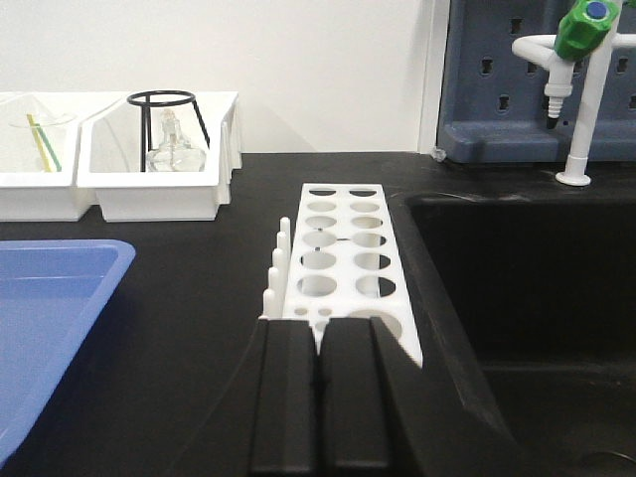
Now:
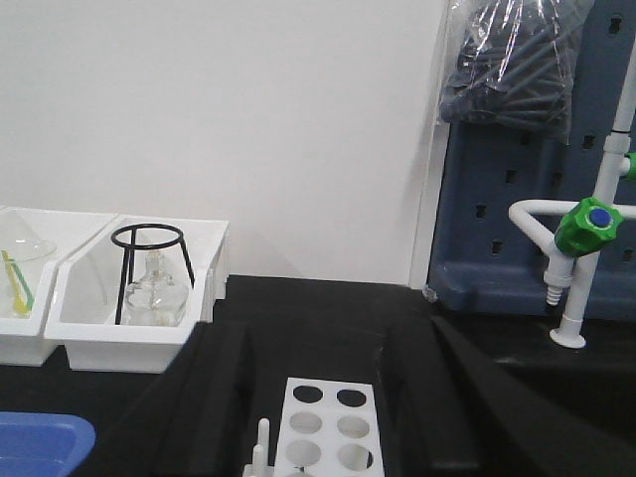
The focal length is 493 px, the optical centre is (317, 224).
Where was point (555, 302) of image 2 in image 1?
[556, 114]
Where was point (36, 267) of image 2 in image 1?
[59, 133]
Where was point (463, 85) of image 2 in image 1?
out of view
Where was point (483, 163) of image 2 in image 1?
[488, 13]
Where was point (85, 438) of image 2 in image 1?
[126, 254]
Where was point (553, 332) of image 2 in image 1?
[559, 175]
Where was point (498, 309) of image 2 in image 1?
[505, 158]
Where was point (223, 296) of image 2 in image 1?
[239, 166]
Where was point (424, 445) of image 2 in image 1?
on the gripper
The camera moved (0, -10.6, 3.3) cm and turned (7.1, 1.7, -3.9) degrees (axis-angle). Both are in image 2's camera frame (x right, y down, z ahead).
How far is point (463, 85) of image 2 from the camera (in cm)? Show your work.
Match in image 1: out of view, so can't triangulate
Depth by eye: about 62.7 cm
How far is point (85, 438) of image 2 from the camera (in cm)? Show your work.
Match in image 1: (126, 254)
Lens distortion: small
Without the rotation = (126, 254) rotated by (-7.1, -1.7, 3.9) degrees = (102, 303)
Shift in y = 303 - 438 = -135 px
Pixels from centre = 303 - 224 = 79 px
Depth = (focal length * move down - pixels from centre * move ahead) / shift = (493 * (-10.6) - 79 * 3.3) / (-135) = (-5225.8 - 260.7) / (-135) = -5486.5 / (-135) = 40.6 cm
